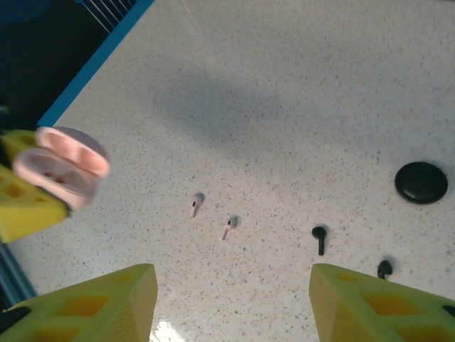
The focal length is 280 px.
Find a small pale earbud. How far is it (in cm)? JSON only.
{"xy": [197, 199], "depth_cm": 40.1}
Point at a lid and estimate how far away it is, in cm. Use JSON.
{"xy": [68, 142], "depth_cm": 17.9}
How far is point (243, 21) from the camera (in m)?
0.52
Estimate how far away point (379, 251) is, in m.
0.30
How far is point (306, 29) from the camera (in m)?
0.46
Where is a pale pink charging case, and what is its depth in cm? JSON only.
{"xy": [67, 167], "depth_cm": 17.7}
